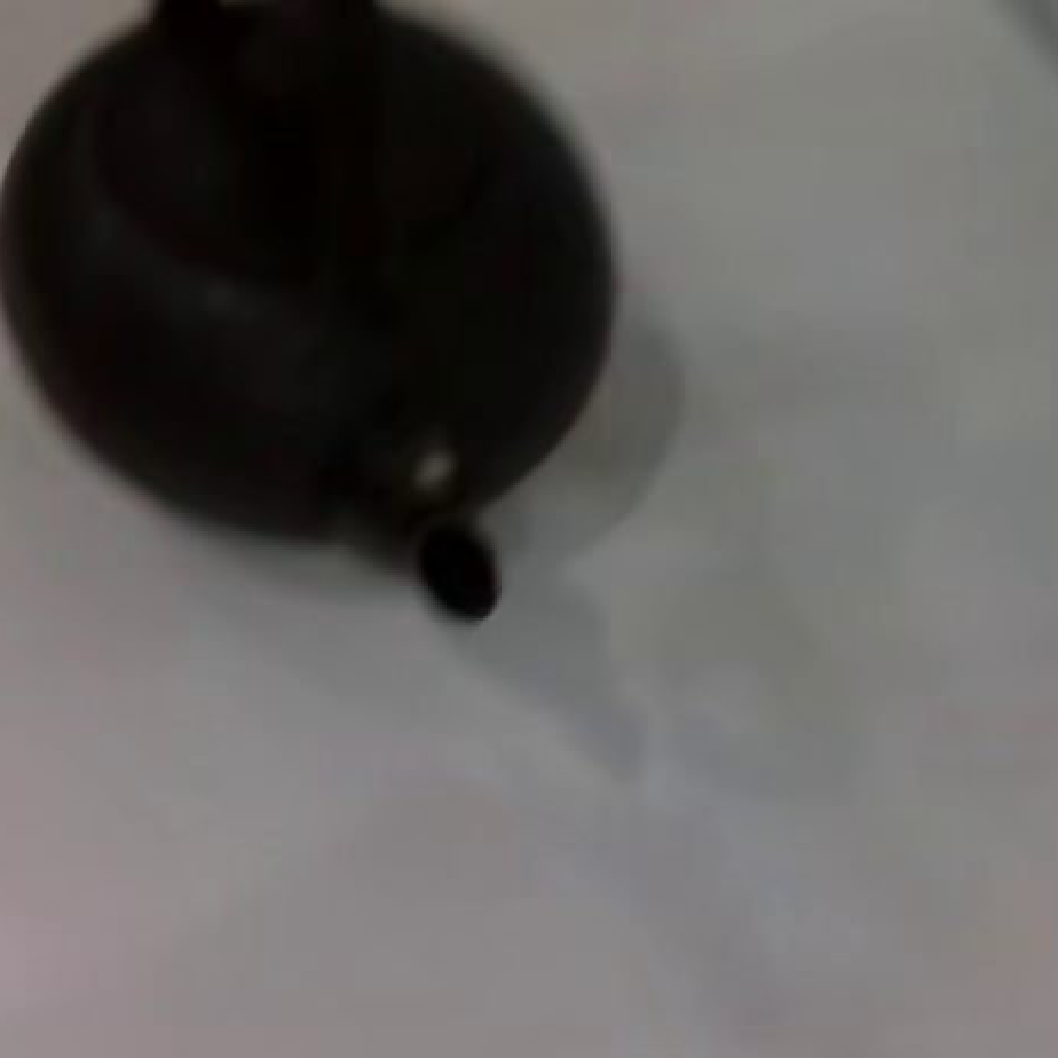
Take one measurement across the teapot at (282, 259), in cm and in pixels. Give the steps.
True size ≈ 11.6 cm
Opposite edges: (13, 153), (595, 382)
Apparent size = √((595 - 13)² + (382 - 153)²) = 625 px
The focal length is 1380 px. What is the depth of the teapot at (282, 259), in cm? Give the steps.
Depth = focal length × true size / apparent size = 1380 × 11.6 / 625 = 25.6 cm
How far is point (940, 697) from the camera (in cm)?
30.5
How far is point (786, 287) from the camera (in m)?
0.352
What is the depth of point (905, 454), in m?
0.333
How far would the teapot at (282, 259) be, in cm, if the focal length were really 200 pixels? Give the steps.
Depth = focal length × true size / apparent size = 200 × 11.6 / 625 = 3.7 cm
